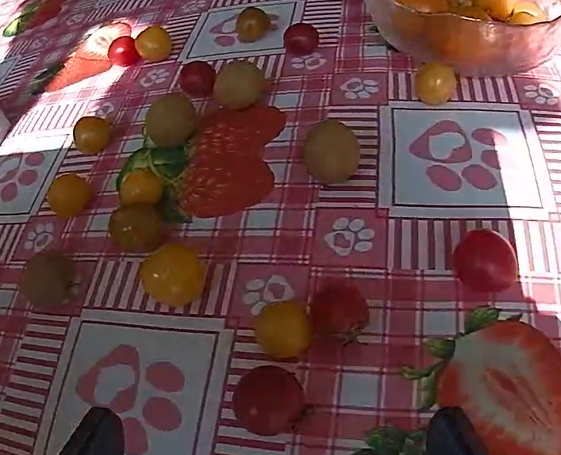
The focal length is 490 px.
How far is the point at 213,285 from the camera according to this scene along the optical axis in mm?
192

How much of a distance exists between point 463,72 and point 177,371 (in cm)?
19.4

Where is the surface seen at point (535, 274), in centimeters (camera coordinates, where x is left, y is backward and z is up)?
(-9.6, -16.7, -1.5)

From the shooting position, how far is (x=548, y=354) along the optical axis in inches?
5.83

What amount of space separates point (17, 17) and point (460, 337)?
53.6 centimetres

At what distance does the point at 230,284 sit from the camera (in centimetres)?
19.1

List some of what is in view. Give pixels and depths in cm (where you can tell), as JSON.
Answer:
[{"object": "glass bowl", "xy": [476, 44]}, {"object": "red tomato", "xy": [268, 398], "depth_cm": 14.3}]

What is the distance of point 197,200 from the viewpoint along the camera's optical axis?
0.221 metres

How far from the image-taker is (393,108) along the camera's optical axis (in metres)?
0.233

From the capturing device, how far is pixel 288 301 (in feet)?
0.537

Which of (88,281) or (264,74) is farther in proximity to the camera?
(264,74)

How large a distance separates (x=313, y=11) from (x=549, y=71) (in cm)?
15.5

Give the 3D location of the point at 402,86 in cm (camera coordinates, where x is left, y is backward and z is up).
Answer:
(-6.3, -24.2, 7.4)

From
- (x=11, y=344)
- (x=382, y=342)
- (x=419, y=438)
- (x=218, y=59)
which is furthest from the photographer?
(x=218, y=59)

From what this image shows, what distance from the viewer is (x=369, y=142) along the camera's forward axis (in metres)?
0.222

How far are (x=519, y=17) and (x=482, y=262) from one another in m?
0.163

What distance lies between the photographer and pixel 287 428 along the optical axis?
0.475 feet

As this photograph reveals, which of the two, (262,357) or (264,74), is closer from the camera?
(262,357)
